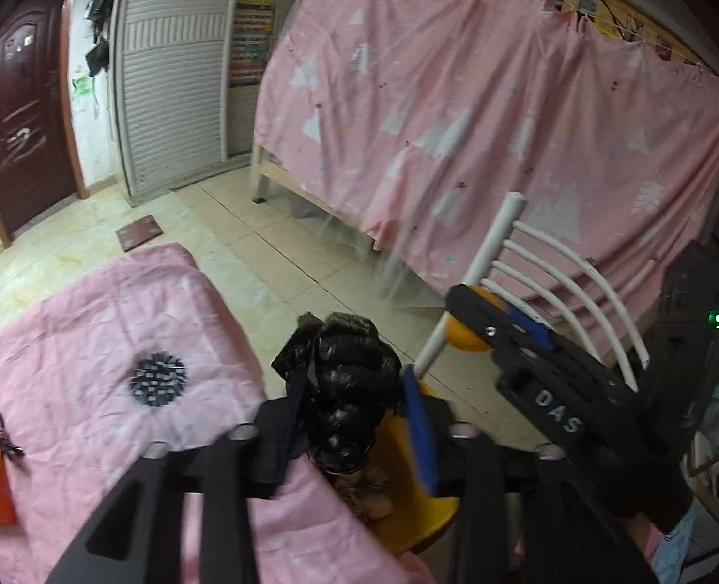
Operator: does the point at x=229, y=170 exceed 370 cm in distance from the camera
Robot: No.
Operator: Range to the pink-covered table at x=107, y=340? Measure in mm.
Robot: 188 mm.
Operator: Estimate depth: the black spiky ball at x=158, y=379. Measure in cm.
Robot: 18.4 cm.
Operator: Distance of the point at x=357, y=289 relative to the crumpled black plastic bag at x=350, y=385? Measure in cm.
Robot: 125.5 cm.
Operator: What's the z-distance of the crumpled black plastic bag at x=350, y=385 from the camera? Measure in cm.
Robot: 10.9 cm.
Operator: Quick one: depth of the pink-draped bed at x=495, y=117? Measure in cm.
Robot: 80.1 cm.
